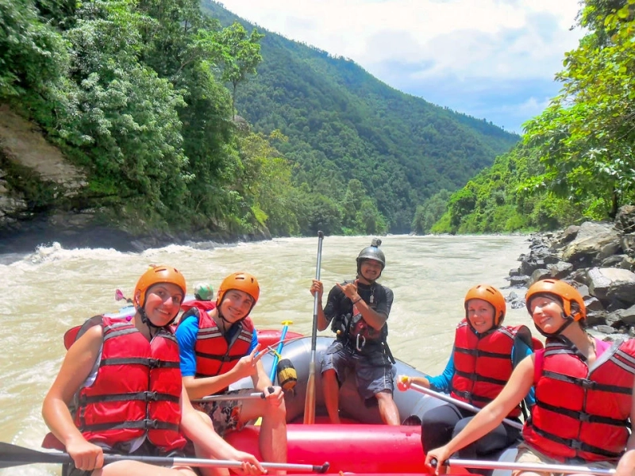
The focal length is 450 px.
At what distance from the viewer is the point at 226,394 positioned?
95.7 inches

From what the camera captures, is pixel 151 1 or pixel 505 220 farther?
pixel 505 220

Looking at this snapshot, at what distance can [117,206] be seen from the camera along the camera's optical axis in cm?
1498

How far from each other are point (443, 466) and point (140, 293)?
1.49 m

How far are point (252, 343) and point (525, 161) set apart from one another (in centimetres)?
5492

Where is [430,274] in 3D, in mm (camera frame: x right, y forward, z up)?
(3207, 12898, -1024)

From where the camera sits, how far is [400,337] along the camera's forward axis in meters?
6.83

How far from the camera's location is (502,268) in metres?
14.4

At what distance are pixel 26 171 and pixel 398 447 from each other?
12812mm

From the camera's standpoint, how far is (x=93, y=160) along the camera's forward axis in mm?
13539

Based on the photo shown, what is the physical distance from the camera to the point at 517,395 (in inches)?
77.2

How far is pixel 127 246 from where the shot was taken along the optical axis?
14.7 m

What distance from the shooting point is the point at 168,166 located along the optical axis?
660 inches

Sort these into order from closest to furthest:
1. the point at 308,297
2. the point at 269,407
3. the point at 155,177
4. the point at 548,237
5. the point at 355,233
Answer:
1. the point at 269,407
2. the point at 308,297
3. the point at 155,177
4. the point at 548,237
5. the point at 355,233

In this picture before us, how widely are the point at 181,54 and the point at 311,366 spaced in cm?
1945

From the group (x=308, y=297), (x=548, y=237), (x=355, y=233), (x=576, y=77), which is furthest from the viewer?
(x=355, y=233)

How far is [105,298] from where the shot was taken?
7.83 meters

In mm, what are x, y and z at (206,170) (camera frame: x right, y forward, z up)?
(-4982, 20469, 3018)

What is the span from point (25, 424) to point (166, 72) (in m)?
18.2

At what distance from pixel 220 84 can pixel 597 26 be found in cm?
1678

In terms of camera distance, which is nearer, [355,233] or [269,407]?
[269,407]

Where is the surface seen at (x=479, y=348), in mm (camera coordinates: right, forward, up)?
(882, 2471, -601)

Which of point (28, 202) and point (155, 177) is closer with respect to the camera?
point (28, 202)
